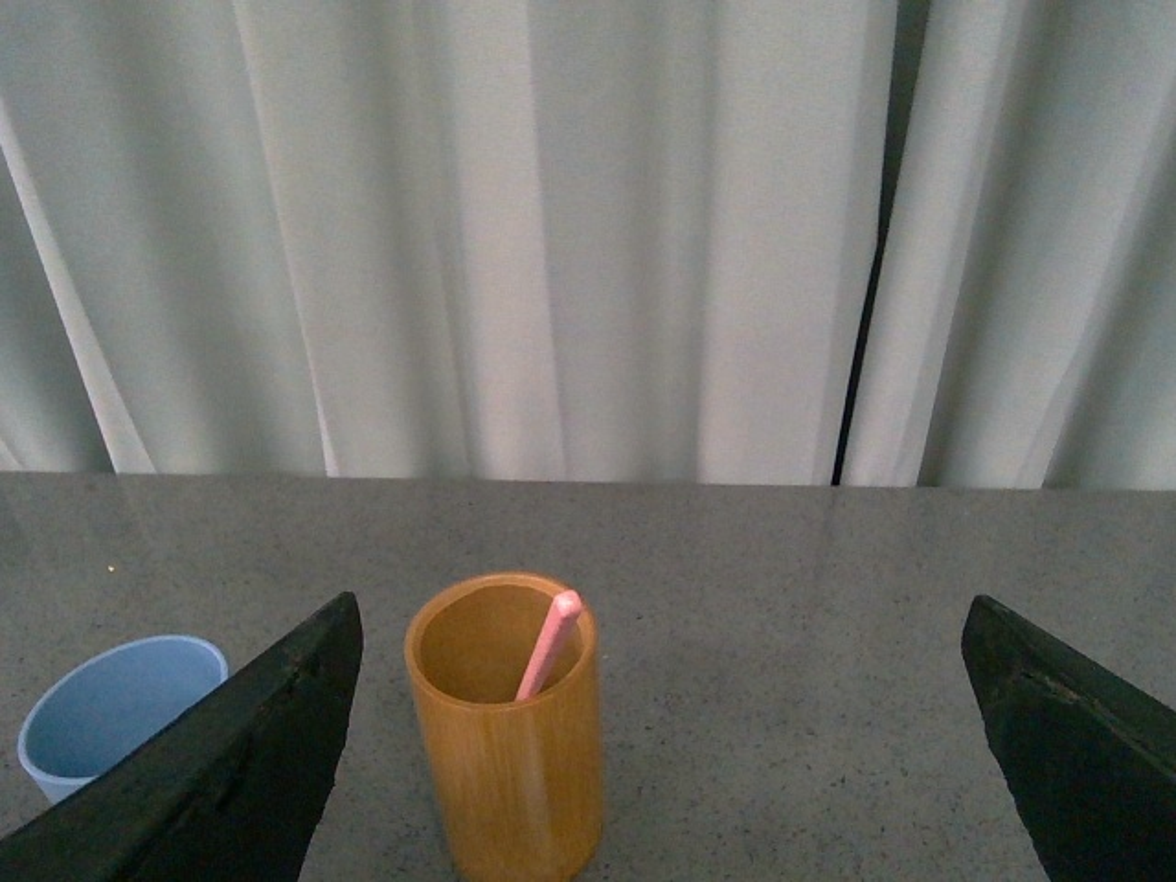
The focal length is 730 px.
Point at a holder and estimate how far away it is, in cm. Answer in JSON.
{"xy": [506, 774], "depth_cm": 28.7}
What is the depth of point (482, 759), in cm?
28.3
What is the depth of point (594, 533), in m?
0.578
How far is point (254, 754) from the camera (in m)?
0.074
